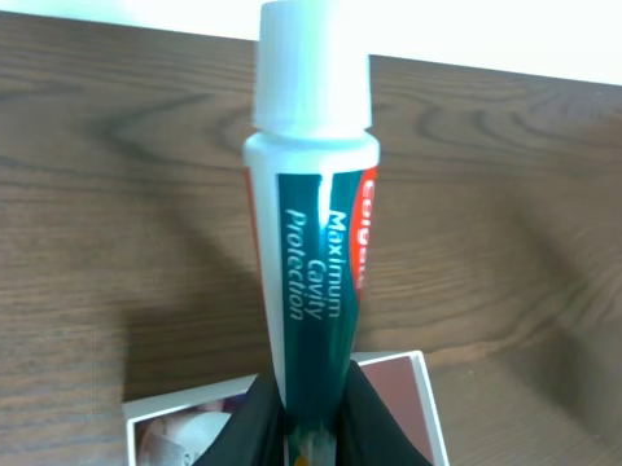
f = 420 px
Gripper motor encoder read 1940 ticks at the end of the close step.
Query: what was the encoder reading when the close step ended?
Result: 1940 ticks
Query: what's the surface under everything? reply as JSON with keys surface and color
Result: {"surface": "wood-grain tabletop", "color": "brown"}
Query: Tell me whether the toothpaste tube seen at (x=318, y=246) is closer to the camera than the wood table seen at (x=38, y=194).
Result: Yes.
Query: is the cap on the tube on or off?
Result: on, closed
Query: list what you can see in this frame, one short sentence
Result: A Colgate toothpaste tube, dark gripper fingers, and a white-edged box on a wood-grain surface.
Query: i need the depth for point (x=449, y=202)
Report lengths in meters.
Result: 0.470 m.
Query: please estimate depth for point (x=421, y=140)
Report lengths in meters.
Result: 0.478 m.
